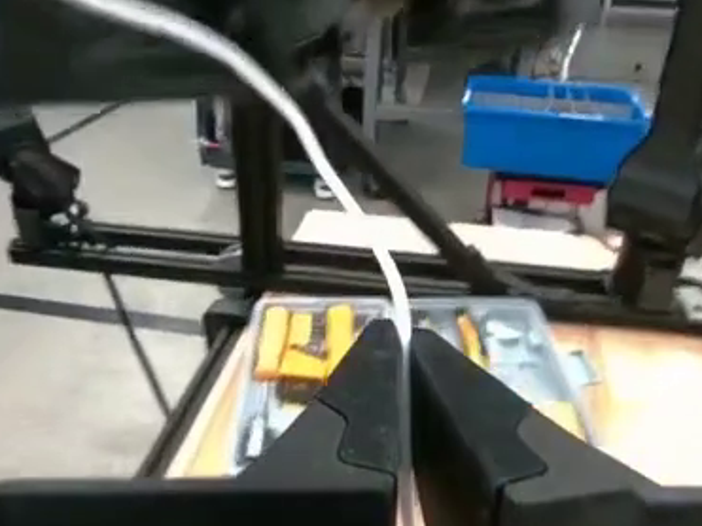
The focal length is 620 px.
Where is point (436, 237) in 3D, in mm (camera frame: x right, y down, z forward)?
(76, -23, 548)

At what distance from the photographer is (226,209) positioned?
238.4cm

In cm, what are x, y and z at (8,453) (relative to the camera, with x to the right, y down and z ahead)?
(-75.9, 42.1, 135.1)

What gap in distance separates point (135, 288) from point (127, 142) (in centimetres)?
134.6

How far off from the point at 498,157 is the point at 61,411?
1423mm

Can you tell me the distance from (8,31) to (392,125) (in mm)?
2979

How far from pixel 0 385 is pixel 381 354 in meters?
1.72

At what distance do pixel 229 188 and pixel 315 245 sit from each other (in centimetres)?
198.8

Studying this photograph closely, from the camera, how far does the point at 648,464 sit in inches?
16.79

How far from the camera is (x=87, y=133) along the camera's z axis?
3092 millimetres

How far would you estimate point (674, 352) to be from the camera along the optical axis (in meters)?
0.53

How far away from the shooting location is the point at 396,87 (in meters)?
2.86

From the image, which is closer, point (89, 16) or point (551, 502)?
point (551, 502)

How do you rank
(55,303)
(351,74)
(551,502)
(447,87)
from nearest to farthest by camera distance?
1. (551,502)
2. (55,303)
3. (351,74)
4. (447,87)

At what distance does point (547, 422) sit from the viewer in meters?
0.07

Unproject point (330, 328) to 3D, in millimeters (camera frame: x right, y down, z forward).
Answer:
(-18, 55, 521)

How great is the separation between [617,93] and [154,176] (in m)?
1.86

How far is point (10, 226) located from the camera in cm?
223.6

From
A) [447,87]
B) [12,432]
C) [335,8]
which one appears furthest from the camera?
[447,87]

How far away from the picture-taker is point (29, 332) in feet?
5.64

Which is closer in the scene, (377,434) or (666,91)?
(377,434)

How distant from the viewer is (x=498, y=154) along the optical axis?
6.302ft

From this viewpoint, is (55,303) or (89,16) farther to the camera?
(55,303)
